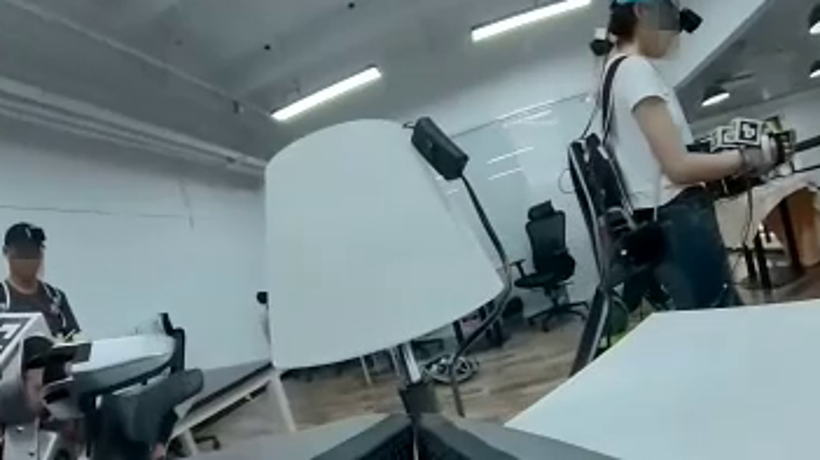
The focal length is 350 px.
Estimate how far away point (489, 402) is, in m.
2.17
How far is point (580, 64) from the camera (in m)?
3.92
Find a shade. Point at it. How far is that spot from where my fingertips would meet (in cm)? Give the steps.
Where the fingertips would meet: pixel (392, 411), depth: about 10.7 cm
Shade: pixel (372, 265), depth: about 24.0 cm
Ahead = object depth - fingertip depth = 24.0 - 10.7 = 13.3 cm
Right of the fingertips: about -2.2 cm
Down from the fingertips: about -3.9 cm
Total distance = sqrt(ahead^2 + right^2 + down^2) = sqrt(13.3^2 + (-2.2)^2 + (-3.9)^2) = 14.0 cm
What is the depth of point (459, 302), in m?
0.24
